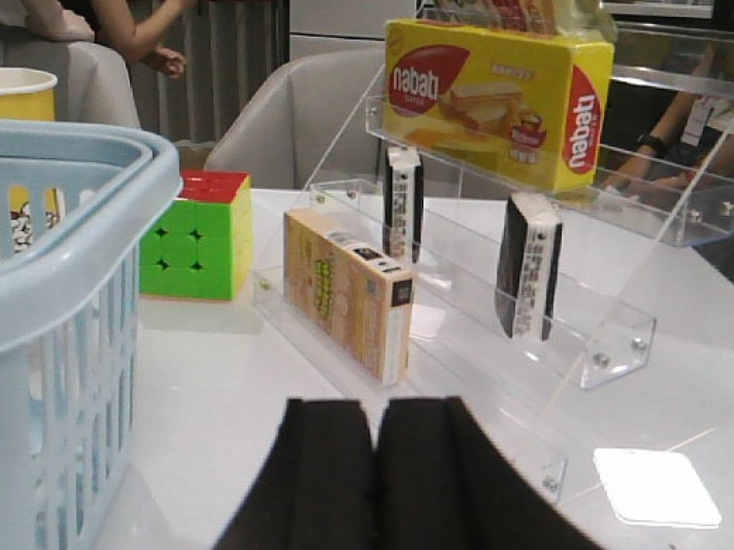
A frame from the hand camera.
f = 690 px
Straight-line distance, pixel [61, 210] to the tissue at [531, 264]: 10.4 inches.
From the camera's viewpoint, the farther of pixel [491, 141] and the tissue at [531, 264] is pixel [491, 141].
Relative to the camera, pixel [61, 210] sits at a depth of 15.1 inches.
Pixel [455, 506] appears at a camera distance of 3.5 inches.
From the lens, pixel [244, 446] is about 17.0 inches away.
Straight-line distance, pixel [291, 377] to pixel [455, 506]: 16.7 inches.
